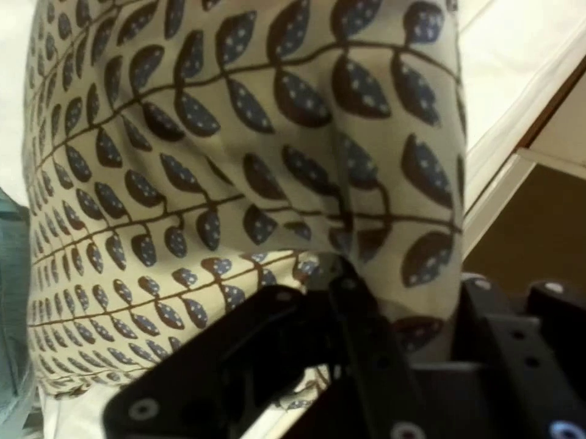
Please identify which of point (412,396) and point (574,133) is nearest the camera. point (412,396)
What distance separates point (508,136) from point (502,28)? 0.218 m
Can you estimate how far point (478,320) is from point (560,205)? 0.958 m
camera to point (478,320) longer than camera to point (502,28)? no
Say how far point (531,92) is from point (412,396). 0.951 m
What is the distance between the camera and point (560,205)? 0.917 m
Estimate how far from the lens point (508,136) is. 0.900 m
